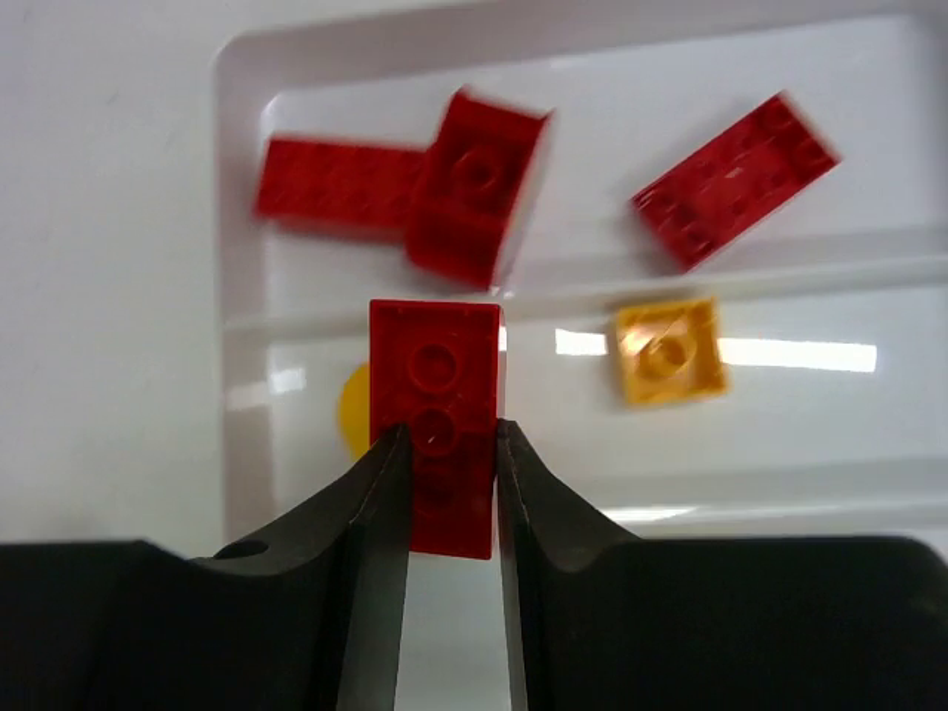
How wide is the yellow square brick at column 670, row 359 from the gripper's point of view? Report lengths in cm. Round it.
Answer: 3
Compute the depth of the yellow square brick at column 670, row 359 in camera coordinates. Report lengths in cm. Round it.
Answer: 19
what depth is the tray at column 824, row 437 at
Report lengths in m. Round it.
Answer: 0.20
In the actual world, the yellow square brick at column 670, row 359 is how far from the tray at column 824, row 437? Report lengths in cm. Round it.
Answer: 7
